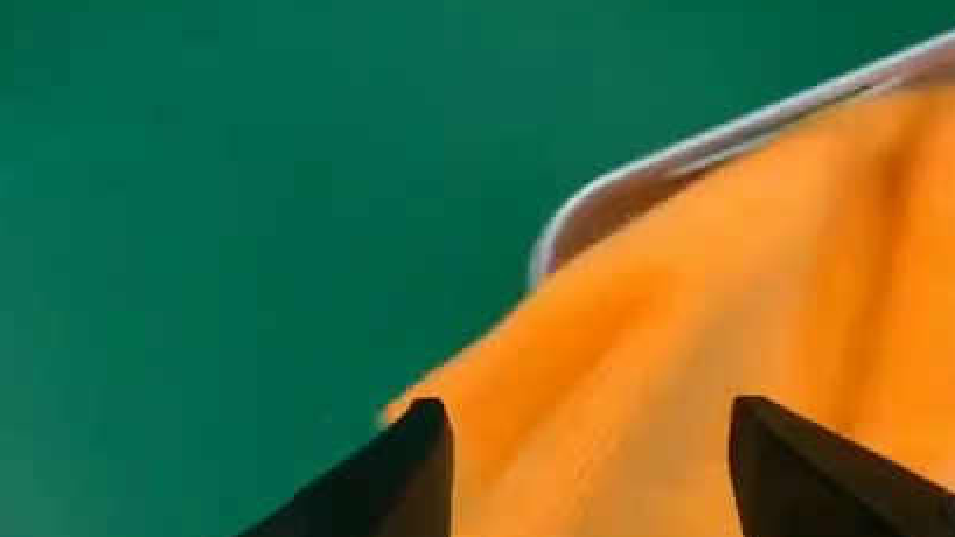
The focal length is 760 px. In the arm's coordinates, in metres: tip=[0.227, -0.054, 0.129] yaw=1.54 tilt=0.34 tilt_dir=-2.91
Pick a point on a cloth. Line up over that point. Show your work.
Cloth: pixel (799, 344)
Where the gripper would land: (590, 407)
Gap right in the image ≈ 0.048 m
Gap up in the image ≈ 0.012 m
Image right, in the arm's axes = (cos(yaw), sin(yaw)) = (cos(1.54), sin(1.54)) = (0.031, 1.000)
Image up, in the arm's axes = (-sin(yaw), cos(yaw)) = (-1.000, 0.031)
Move = gap right × image right + gap up × image up = 0.048 × (0.031, 1.000) + 0.012 × (-1.000, 0.031) = (-0.011, 0.048) m
Target = tip + move = (0.227, -0.054) + (-0.011, 0.048) = (0.216, -0.006) m
Distance to move = √((-0.011)² + 0.048²) = 0.049 m
Lined up to begin with (within 0.02 m)? 0.049 ≥ 0.02, so no
